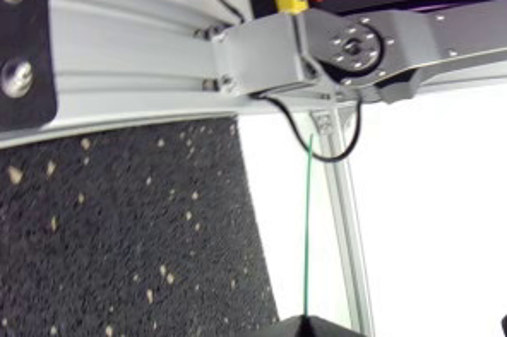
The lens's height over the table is 16 cm.
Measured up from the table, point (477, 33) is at 21 cm.
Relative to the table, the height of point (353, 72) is 12 cm.
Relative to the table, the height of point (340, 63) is 11 cm.
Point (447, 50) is 19 cm above the table.
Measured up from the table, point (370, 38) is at 14 cm.
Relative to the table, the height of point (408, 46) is 16 cm.
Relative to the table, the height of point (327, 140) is 0 cm.
